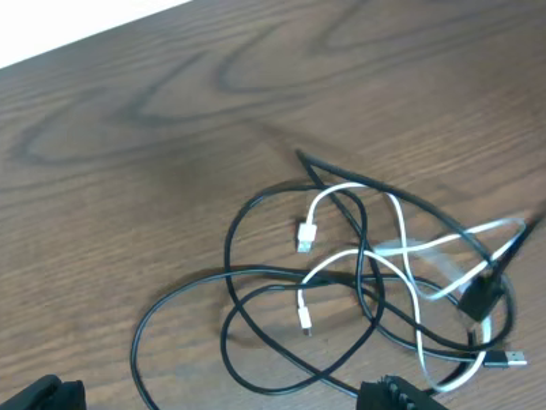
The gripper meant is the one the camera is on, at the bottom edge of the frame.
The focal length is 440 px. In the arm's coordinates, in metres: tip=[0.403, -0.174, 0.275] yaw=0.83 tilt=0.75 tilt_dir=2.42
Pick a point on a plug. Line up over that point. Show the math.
Plug: at (305, 229)
Going straight down, the gripper lands at: (228, 383)
Offset right in the image ≈ 0.068 m
Offset up in the image ≈ 0.130 m
Image right, in the arm's axes = (cos(yaw), sin(yaw)) = (cos(0.83), sin(0.83)) = (0.675, 0.738)
Image up, in the arm's axes = (-sin(yaw), cos(yaw)) = (-0.738, 0.675)
Move = offset right × image right + offset up × image up = 0.068 × (0.675, 0.738) + 0.130 × (-0.738, 0.675) = (-0.050, 0.138) m
Goal = tip + move = (0.403, -0.174) + (-0.050, 0.138) = (0.353, -0.036) m
Length of the move = √((-0.050)² + 0.138²) = 0.147 m
Lined up before the move (within 0.02 m)? 0.147 ≥ 0.02, so no
